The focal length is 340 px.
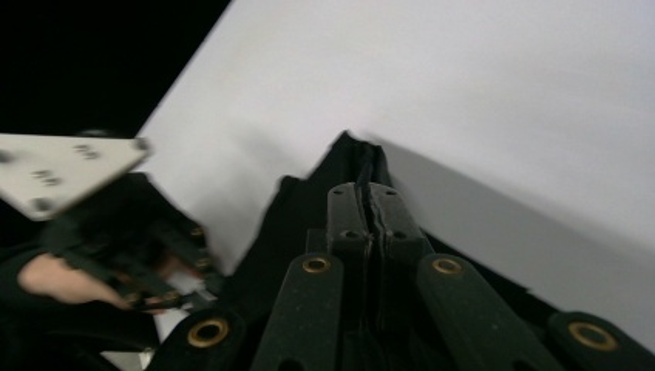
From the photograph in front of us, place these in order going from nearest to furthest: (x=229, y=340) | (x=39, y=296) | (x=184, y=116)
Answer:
(x=229, y=340) < (x=39, y=296) < (x=184, y=116)

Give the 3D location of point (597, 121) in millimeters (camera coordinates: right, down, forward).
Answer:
(118, -28, 145)

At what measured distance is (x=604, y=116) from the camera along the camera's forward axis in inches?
5.66

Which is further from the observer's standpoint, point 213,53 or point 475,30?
point 213,53

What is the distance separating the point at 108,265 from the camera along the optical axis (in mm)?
206

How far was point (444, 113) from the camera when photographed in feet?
0.647

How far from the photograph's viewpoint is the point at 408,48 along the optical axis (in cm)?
23.4

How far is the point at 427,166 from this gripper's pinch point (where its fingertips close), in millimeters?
93

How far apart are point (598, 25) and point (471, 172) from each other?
0.090 m

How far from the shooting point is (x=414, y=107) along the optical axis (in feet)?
0.696

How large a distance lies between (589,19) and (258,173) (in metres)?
0.236

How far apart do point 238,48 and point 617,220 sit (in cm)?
42.1

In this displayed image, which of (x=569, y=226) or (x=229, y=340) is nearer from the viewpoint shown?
(x=229, y=340)

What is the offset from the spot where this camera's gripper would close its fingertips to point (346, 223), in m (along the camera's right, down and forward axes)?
(-0.004, 0.003, -0.026)

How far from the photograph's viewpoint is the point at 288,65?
33.3 cm

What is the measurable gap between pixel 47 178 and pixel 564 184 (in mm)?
249

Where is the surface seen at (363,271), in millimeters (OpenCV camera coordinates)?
(9, 20, 80)

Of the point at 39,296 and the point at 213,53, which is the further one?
the point at 213,53

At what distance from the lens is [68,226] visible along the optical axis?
197mm

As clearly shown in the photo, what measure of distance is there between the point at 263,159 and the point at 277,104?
59 mm

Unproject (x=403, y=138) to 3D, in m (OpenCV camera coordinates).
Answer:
(0.047, -0.029, 0.208)

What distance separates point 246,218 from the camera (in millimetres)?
272

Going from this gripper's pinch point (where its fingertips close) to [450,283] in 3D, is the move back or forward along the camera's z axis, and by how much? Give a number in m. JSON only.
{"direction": "back", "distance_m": 0.049}

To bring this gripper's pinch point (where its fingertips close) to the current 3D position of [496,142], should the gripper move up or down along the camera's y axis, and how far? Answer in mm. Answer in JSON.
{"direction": "up", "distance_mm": 28}

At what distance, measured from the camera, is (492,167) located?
16.7 cm

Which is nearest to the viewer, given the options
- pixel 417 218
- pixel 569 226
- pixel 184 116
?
pixel 569 226

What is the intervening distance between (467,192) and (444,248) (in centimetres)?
3.0
